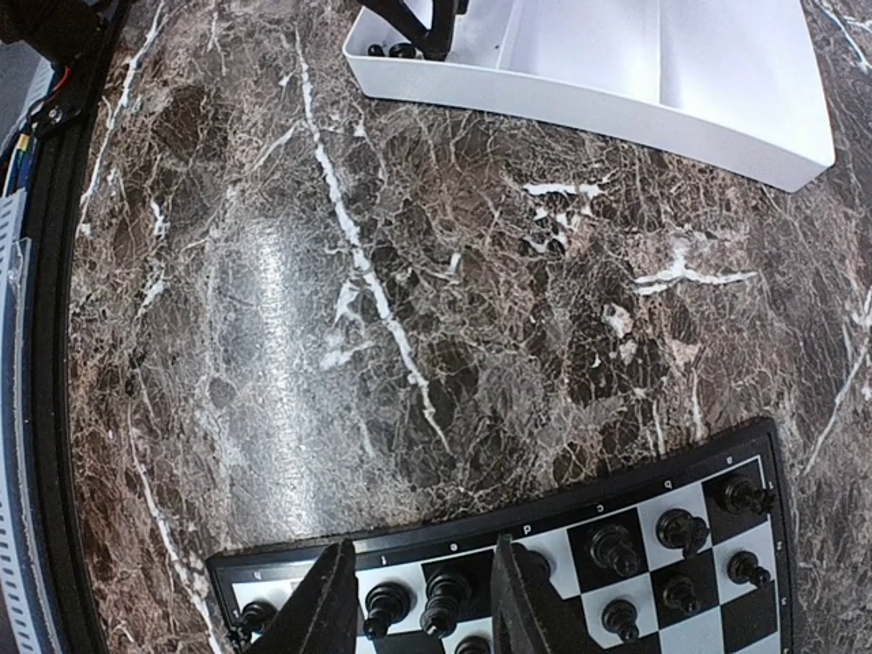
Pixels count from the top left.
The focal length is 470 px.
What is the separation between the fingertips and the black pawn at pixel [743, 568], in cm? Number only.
16.1
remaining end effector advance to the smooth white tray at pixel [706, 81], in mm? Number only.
196
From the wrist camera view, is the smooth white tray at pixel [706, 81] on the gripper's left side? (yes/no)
no
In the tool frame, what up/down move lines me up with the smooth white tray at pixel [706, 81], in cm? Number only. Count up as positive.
12.6
